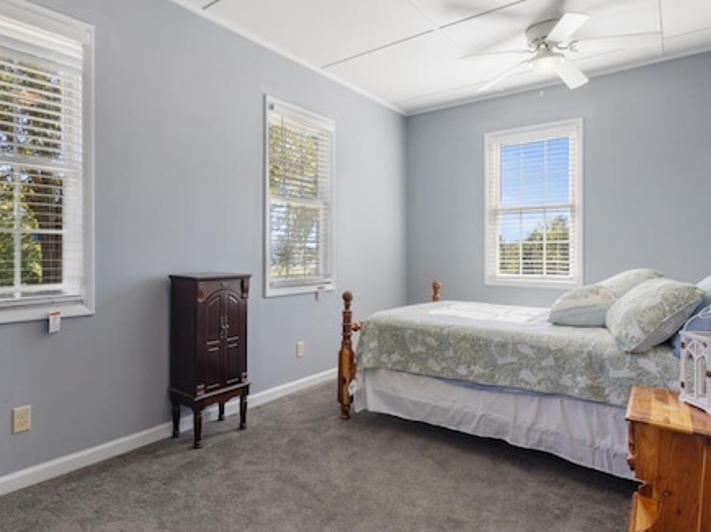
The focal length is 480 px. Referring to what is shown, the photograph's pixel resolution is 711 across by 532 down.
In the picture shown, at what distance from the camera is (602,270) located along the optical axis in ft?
14.6

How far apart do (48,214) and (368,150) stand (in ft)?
10.4

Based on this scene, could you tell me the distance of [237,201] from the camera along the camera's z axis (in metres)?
3.46

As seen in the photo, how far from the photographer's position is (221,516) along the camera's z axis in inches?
81.2

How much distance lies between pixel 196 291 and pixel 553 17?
2.96m

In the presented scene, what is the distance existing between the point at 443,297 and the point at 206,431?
9.92 feet

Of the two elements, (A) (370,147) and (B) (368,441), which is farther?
(A) (370,147)

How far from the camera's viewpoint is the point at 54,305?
92.8 inches

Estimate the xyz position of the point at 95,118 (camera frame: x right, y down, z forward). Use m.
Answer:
(-1.43, -0.81, 2.53)

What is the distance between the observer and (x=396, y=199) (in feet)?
17.5

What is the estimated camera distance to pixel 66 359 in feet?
7.90

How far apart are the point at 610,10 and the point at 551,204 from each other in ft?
5.90

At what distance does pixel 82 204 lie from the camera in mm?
2490

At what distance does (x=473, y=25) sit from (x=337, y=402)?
290 centimetres

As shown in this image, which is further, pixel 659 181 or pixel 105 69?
pixel 659 181

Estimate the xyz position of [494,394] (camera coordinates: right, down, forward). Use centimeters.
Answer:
(79, 74, 284)

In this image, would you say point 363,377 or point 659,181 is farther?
point 659,181

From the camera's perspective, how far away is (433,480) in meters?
2.47

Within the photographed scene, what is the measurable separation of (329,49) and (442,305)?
7.26 feet

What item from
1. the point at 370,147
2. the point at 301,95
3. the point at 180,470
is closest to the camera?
the point at 180,470

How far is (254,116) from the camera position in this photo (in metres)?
3.57

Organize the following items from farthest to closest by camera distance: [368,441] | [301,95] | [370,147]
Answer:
[370,147]
[301,95]
[368,441]

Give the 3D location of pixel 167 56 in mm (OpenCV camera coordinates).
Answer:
(-1184, -1317, 2924)
